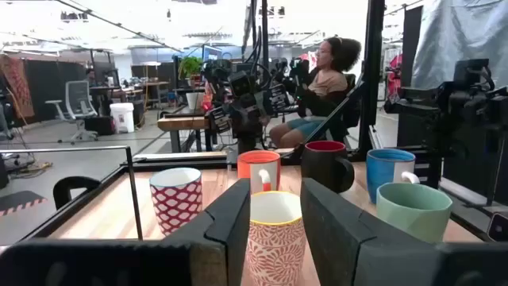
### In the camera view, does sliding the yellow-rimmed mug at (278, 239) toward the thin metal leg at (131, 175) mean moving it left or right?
Left

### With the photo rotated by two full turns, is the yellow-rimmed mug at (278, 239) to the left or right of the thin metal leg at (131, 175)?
Right

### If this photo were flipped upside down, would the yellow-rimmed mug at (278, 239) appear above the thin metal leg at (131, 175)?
Yes

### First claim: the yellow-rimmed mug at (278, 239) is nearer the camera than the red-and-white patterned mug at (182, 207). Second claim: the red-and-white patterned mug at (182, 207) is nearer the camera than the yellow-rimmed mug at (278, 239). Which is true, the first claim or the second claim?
The first claim

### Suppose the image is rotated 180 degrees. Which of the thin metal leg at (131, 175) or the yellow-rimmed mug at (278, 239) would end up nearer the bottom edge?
The thin metal leg

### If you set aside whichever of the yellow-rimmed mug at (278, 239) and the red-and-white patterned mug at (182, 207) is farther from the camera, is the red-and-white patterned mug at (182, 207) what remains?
No

